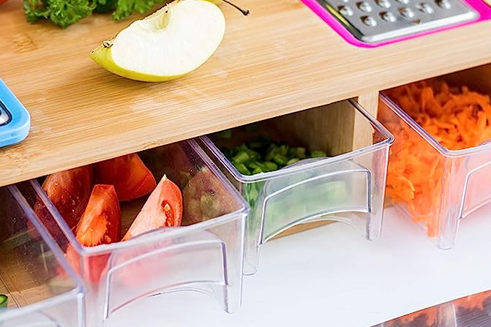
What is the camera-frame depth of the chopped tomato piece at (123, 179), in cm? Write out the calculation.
Edge pixels: (95, 182), (146, 165)
Physical span across the line of sight ≈ 4.2 cm
Apparent span = √((146 - 95)² + (182 - 165)²) = 54 px
Focal length ≈ 1230 px
Depth = focal length · physical span / apparent span = 1230 · 4.2 / 54 = 95.7 cm
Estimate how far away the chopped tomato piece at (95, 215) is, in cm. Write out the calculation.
Edge pixels: (97, 184), (97, 246)
Physical span across the line of sight ≈ 4.6 cm
Apparent span = 246 - 184 = 62 px
Depth = focal length · physical span / apparent span = 1230 · 4.6 / 62 = 91.3 cm
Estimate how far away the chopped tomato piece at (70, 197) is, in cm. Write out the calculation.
Edge pixels: (72, 168), (72, 229)
Physical span across the line of sight ≈ 4.6 cm
Apparent span = 229 - 168 = 61 px
Depth = focal length · physical span / apparent span = 1230 · 4.6 / 61 = 92.8 cm
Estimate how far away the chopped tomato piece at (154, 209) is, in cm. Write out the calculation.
Edge pixels: (166, 176), (126, 240)
Physical span across the line of sight ≈ 5.6 cm
Apparent span = √((166 - 126)² + (240 - 176)²) = 75 px
Depth = focal length · physical span / apparent span = 1230 · 5.6 / 75 = 91.8 cm
